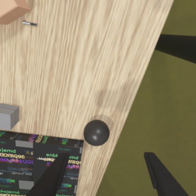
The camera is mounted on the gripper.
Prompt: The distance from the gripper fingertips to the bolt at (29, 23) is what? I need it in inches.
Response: 6.9

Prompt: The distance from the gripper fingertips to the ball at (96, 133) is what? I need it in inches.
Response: 2.9

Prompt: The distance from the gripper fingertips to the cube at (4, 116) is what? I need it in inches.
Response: 6.2

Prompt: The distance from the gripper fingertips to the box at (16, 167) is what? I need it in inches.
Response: 7.8

